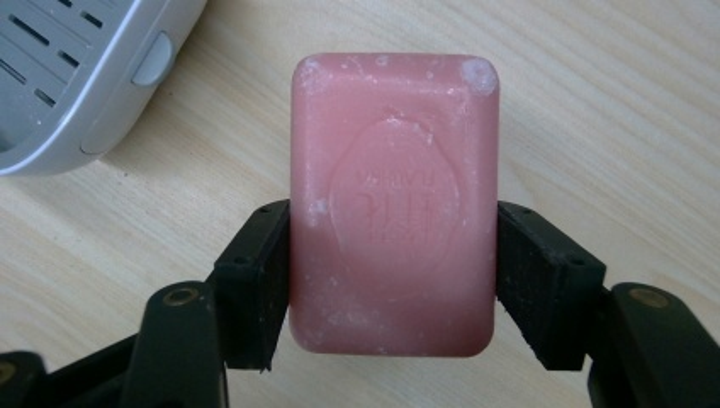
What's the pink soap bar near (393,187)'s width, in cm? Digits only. 4.8
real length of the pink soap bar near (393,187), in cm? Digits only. 7.0
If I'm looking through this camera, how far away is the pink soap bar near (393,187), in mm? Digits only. 85
